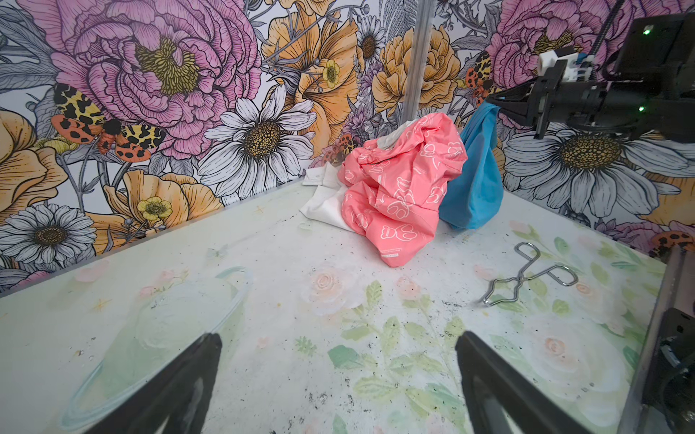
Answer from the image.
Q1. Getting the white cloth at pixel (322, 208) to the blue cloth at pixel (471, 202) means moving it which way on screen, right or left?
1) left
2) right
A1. 2

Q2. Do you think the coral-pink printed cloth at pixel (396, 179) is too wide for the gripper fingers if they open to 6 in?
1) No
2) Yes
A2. 2

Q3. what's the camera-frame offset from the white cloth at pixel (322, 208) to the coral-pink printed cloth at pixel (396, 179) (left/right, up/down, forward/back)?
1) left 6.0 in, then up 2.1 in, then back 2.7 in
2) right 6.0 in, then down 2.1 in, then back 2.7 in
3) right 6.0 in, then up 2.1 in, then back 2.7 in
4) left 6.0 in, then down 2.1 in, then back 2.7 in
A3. 3

